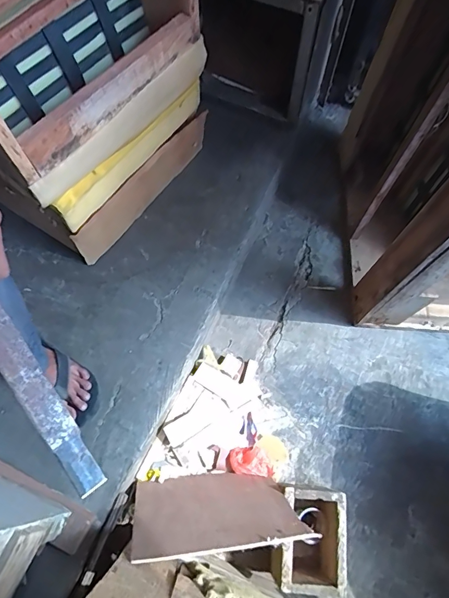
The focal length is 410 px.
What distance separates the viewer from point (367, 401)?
1.133 metres

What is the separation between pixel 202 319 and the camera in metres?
1.066

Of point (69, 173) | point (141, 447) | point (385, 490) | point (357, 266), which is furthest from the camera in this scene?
point (357, 266)

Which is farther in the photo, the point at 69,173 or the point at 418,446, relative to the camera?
the point at 418,446

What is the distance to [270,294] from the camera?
125.1cm

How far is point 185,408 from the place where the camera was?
41.16 inches

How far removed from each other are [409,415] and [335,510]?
388 mm

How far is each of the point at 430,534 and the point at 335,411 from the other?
37.8cm

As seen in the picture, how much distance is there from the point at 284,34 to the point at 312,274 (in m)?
0.660

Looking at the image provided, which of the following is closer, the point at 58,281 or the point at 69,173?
the point at 69,173

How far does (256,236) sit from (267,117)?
1.250 feet

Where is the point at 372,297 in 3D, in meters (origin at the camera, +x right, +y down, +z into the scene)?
(0.413, -0.004, 1.112)

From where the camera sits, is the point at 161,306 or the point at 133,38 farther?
the point at 161,306

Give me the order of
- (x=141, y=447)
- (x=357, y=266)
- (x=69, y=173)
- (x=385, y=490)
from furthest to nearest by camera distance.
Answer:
(x=357, y=266) → (x=385, y=490) → (x=141, y=447) → (x=69, y=173)

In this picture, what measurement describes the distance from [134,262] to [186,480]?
0.575m

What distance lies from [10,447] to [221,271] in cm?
65.4

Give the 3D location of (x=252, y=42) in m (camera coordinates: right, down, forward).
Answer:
(0.081, -0.732, 1.162)

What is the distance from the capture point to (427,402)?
1.134 m

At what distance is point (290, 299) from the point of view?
4.055 ft

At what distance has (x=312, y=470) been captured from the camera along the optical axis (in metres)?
1.055

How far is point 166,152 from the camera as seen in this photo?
1.089 meters

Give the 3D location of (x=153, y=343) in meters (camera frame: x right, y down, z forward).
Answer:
(-0.179, 0.113, 1.036)

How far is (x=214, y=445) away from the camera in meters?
1.010
